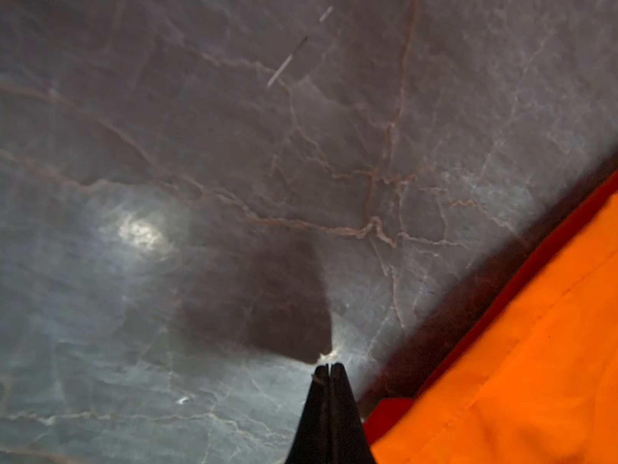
1. Point column 457, row 49 is less than 4 centimeters from camera, true? Reply YES or NO.
NO
2. Estimate the distance from the camera to point column 111, row 231.
~7.7 centimeters
3. What's the spatial distance between point column 589, row 128 and point column 196, row 329?
~15.8 centimeters
4. Give the 3D distance separating point column 475, row 133 and point column 210, row 196.
~8.8 centimeters
5. At what distance from the camera does point column 589, row 128 appear?
~8.9 centimeters
6. Need depth of point column 196, row 329 from the camera.
~9.1 centimeters
7. What depth would a depth sensor at the camera report for point column 210, row 196?
~7.8 centimeters
